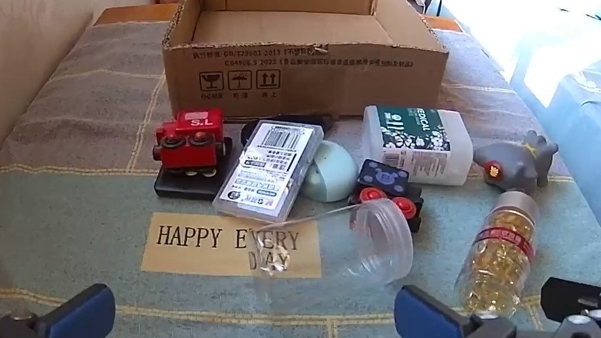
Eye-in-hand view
Operator: To pick up the red toy train seen at (191,141), how wide is it across?
[A] 2.0 inches
[B] 3.4 inches
Robot: A
Operator: Say the depth of the red toy train seen at (191,141).
[A] 38.3 inches
[B] 6.9 inches
[C] 12.2 inches
[D] 21.6 inches
Robot: C
